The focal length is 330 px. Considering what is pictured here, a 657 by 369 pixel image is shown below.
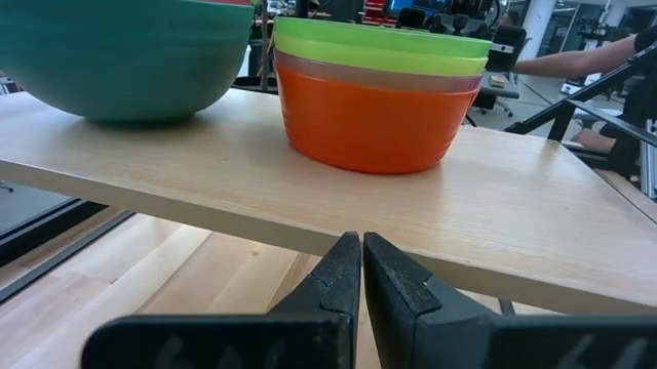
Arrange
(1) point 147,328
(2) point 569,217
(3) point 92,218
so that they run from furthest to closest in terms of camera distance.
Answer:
(3) point 92,218, (2) point 569,217, (1) point 147,328

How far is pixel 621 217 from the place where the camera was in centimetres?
16.3

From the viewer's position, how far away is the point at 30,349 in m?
0.226

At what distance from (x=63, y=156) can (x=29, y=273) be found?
0.198m

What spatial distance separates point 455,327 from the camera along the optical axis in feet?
0.147

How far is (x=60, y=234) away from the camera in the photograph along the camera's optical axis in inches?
13.03

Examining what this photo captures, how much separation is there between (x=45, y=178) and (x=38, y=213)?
0.835 ft

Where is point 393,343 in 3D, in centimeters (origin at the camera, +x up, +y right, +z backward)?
(-3.4, 1.3, -7.1)

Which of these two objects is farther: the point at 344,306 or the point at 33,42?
the point at 33,42

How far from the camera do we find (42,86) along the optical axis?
0.166m

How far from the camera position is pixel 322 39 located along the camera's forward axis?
14.3 cm

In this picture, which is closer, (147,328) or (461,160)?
(147,328)

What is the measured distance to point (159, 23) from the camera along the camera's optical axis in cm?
15.1

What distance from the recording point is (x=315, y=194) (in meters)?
0.149

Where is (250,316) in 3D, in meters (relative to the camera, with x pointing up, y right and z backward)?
(-0.014, -0.009, -0.035)

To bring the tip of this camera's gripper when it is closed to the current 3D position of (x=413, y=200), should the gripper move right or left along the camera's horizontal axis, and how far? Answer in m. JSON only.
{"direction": "right", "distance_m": 0.028}

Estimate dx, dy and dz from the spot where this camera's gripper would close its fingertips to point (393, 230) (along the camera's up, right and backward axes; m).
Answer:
(0.003, 0.014, -0.020)

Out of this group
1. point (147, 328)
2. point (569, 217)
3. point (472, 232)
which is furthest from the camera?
point (569, 217)

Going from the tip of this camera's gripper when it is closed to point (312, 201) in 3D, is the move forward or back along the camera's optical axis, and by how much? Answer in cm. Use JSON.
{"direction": "forward", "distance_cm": 3.3}

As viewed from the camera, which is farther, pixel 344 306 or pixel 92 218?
pixel 92 218

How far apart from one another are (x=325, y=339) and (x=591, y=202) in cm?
19.8

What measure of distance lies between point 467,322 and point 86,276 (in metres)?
0.340

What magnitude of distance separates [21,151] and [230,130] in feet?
0.340

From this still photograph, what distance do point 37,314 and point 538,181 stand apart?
0.362 m

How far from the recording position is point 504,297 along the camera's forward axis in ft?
0.380

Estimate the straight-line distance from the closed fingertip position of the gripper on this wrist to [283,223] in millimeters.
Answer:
32

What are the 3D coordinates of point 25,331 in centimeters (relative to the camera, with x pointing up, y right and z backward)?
(-10.4, -22.0, -23.7)
